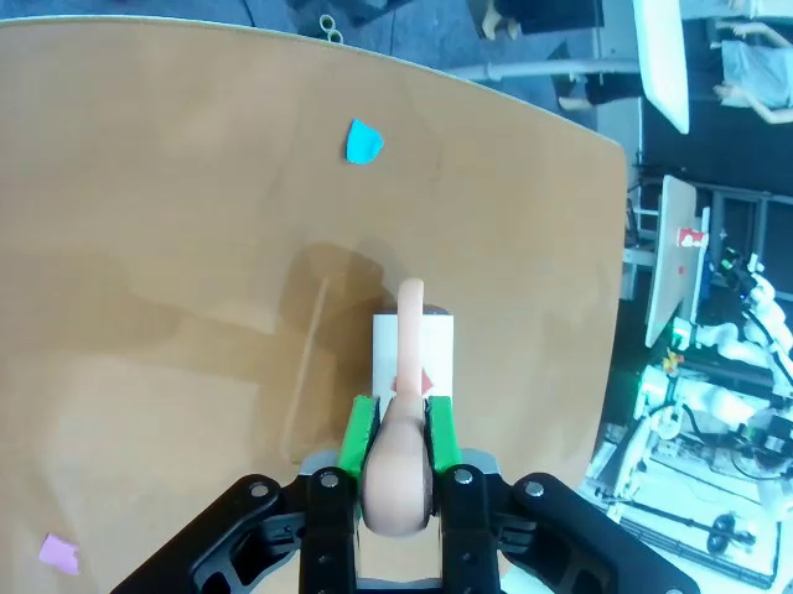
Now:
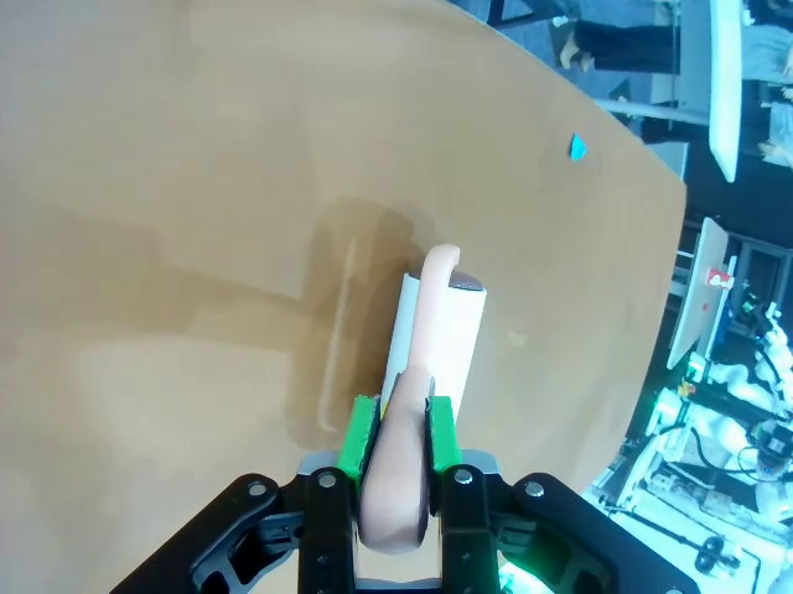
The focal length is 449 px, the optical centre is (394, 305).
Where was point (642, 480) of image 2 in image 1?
[640, 463]
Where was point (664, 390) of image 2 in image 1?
[648, 368]
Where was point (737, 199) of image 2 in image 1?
[699, 149]
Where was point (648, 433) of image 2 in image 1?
[637, 416]
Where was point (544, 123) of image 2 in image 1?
[262, 116]
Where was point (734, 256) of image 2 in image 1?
[706, 208]
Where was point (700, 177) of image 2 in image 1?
[658, 130]
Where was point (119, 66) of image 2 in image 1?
out of view
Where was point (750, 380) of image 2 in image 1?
[741, 339]
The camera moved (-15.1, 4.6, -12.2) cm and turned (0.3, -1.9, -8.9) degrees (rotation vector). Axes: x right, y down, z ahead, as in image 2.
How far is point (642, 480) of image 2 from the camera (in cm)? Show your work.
Match in image 1: (640, 463)
Lens distortion: too large to triangulate
Depth by eye: about 186.4 cm
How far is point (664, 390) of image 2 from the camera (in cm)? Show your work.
Match in image 1: (648, 368)
Lens distortion: too large to triangulate
Depth by eye: about 161.7 cm
